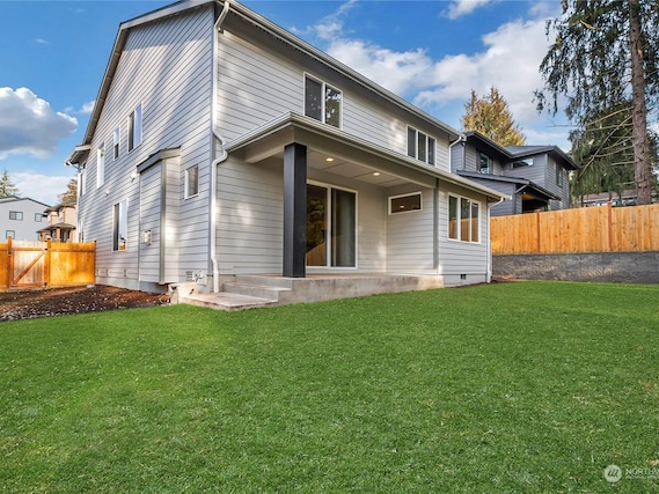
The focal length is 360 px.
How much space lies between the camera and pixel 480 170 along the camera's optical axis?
19.1 m

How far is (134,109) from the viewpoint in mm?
10150

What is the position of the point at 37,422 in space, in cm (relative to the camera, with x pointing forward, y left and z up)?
(216, 178, -107)

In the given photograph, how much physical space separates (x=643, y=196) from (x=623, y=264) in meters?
2.73

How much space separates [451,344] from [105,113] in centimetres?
1376

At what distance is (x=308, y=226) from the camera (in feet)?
26.6

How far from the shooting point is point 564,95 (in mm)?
13557

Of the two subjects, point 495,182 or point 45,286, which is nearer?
point 45,286

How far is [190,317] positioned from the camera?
4.83 m

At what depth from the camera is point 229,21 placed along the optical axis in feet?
22.9

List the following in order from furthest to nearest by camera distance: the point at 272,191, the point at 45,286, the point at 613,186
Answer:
the point at 613,186
the point at 45,286
the point at 272,191

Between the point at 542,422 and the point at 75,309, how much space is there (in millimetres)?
6856

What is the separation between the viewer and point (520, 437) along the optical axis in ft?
6.44

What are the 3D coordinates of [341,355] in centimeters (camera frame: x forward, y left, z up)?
(325, -10, -98)

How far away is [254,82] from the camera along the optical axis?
7.57 metres

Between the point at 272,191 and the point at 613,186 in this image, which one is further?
the point at 613,186

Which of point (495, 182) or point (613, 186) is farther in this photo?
point (613, 186)

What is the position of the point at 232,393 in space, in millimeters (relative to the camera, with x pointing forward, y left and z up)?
(2507, 683, -1027)

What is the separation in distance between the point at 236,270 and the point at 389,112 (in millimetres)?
6921

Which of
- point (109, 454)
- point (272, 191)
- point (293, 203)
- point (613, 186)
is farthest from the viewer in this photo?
point (613, 186)

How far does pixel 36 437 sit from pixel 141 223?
7102 millimetres

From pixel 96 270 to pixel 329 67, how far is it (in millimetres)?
9347

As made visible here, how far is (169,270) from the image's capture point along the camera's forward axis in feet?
24.5
